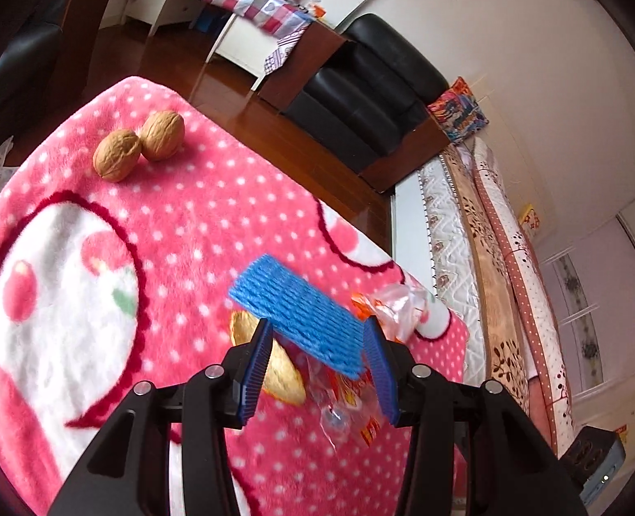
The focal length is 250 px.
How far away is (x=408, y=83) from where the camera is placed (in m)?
1.273

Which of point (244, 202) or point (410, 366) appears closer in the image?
point (410, 366)

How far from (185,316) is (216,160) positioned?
0.121 m

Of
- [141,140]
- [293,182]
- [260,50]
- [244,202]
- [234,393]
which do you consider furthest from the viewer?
[260,50]

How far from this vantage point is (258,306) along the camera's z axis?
0.129 m

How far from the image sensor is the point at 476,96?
48.72 inches

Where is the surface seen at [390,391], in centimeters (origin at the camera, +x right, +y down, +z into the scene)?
(2.4, 4.4, 7.3)

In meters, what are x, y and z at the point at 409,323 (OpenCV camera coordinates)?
(0.075, 0.054, 0.194)

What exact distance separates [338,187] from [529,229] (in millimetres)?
1921

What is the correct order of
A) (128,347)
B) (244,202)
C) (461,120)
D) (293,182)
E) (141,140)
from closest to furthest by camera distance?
1. (128,347)
2. (141,140)
3. (244,202)
4. (293,182)
5. (461,120)

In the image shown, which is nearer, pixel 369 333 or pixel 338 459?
pixel 369 333

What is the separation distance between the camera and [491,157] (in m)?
1.276

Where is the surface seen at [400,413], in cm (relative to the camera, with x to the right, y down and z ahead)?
(2.5, 4.7, 6.3)

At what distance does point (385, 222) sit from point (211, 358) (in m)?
1.337

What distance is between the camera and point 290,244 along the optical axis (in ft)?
0.651

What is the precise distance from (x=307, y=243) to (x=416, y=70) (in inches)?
66.12

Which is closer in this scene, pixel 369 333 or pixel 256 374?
pixel 256 374

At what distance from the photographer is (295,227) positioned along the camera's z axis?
206 millimetres

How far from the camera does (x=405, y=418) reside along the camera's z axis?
0.206 feet

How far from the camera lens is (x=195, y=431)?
48 millimetres

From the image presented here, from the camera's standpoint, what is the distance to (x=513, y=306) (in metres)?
0.681

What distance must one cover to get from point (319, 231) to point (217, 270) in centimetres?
9.7

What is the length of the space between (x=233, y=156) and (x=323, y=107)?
1130 mm
